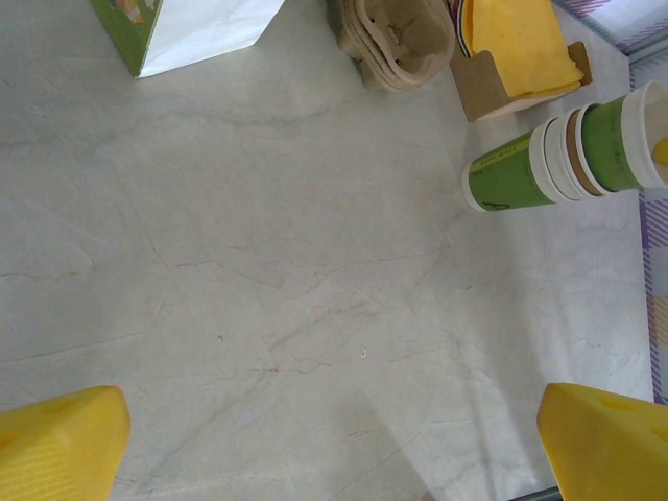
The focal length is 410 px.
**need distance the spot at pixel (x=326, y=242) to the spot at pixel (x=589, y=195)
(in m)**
0.243m

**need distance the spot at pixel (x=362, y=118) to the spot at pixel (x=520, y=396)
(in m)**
0.376m

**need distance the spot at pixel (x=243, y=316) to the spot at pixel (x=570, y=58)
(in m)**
0.571m

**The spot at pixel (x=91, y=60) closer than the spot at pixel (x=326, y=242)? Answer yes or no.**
yes

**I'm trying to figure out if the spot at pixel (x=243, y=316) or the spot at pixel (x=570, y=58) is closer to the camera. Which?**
the spot at pixel (x=243, y=316)

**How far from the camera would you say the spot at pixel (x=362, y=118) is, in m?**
0.413m

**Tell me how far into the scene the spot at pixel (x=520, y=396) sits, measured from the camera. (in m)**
0.492m

